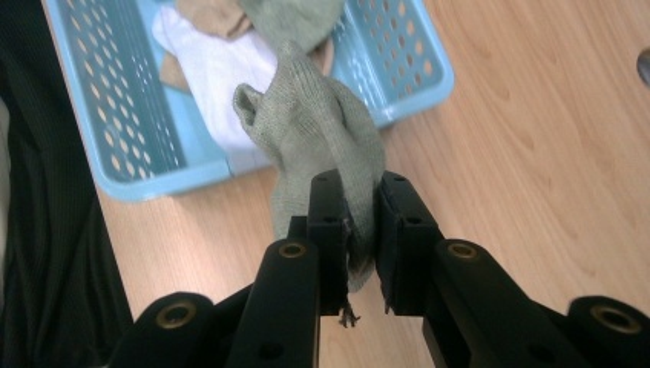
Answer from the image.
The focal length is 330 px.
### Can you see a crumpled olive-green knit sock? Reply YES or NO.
YES.

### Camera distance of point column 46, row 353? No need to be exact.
Approx. 11 inches.

